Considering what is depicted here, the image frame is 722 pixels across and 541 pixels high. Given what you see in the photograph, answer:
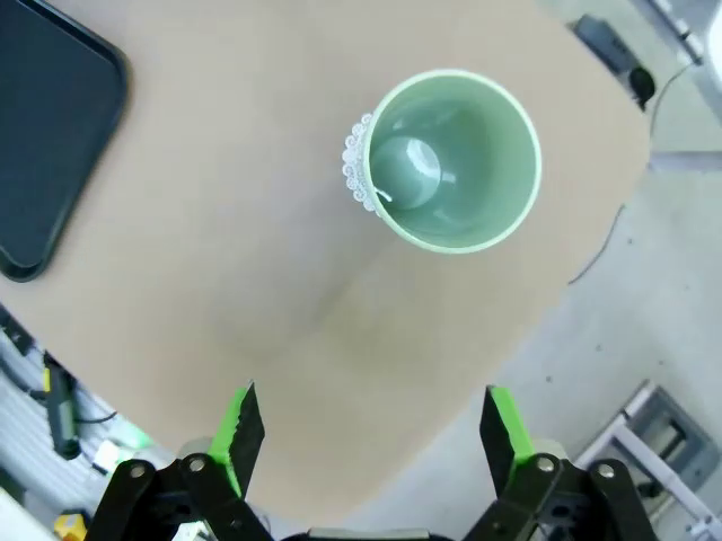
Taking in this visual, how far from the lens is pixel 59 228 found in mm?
318

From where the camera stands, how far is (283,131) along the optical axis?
31.6cm

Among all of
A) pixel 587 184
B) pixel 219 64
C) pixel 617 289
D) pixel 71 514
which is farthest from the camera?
pixel 617 289

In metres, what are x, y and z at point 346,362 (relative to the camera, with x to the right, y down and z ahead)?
(-0.014, 0.074, 0.368)

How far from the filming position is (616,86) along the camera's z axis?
314 millimetres

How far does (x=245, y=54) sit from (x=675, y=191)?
1.51 m

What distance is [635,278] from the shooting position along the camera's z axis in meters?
1.21

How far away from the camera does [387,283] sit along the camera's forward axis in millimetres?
351

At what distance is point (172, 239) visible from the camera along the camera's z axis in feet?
1.09

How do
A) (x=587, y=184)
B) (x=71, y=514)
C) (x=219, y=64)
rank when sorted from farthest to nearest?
(x=71, y=514), (x=587, y=184), (x=219, y=64)

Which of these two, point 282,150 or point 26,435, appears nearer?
point 282,150

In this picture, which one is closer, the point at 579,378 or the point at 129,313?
the point at 129,313

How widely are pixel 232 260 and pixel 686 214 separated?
158.1 cm

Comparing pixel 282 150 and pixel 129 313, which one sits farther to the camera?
pixel 129 313

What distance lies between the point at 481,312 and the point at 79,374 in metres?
0.42

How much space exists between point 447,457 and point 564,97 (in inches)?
49.39

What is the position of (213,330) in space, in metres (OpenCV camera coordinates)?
(-0.136, 0.045, 0.354)

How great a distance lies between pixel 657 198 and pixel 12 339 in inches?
70.21

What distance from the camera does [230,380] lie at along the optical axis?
367 millimetres

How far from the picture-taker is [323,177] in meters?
0.33

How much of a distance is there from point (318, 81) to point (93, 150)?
0.22m

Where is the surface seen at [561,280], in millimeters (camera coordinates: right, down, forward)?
(190, -2, 358)

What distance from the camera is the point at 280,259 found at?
0.34 metres
